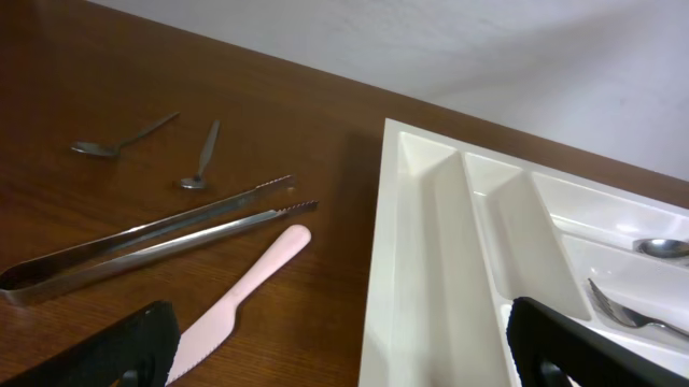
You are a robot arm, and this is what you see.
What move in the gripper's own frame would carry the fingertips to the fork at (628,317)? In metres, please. 0.27 to the right, then 0.18 down, then 0.17 forward
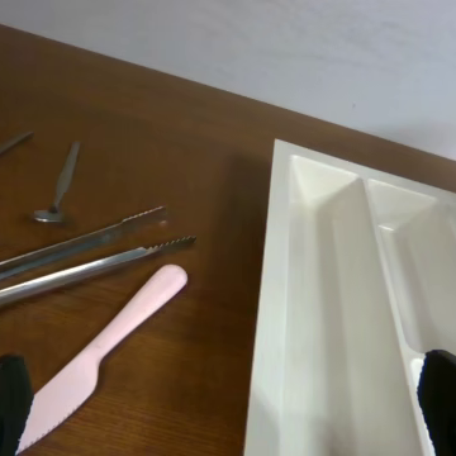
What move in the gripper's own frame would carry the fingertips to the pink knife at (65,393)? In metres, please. 0.09 to the left, then 0.11 down, then 0.09 forward
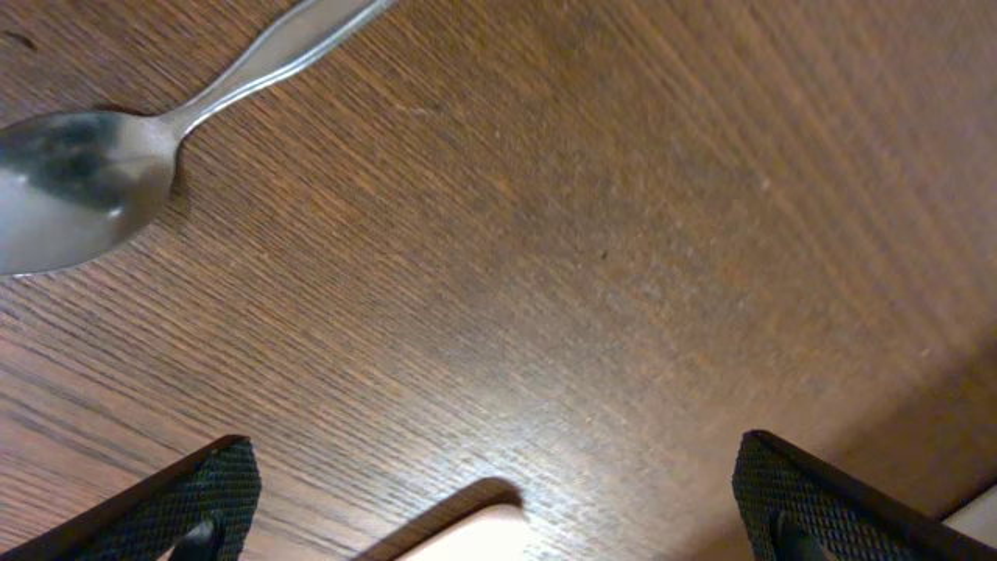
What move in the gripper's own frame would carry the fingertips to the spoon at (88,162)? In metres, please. 0.08 to the left, then 0.05 up, then 0.03 forward
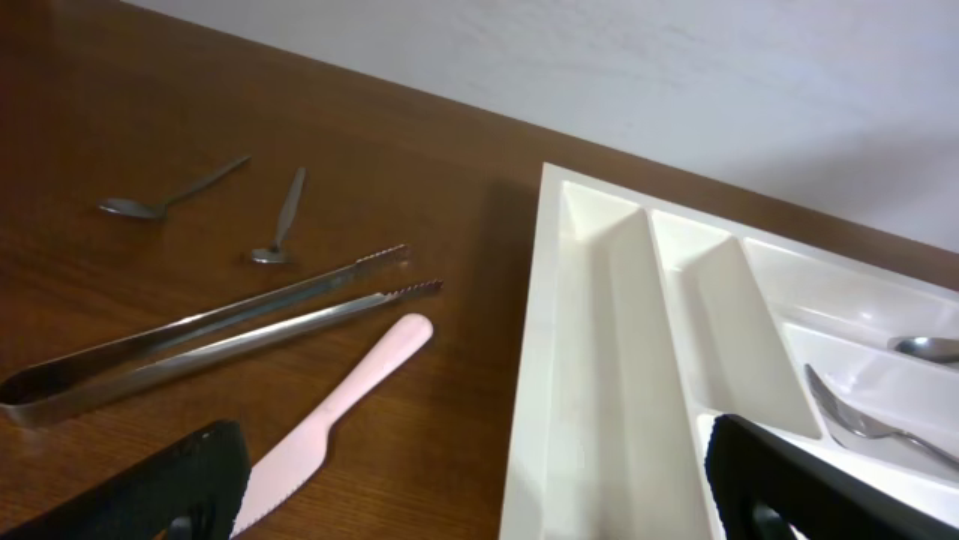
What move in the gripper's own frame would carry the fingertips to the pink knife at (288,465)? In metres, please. 0.09 to the left, then 0.11 down, then 0.09 forward
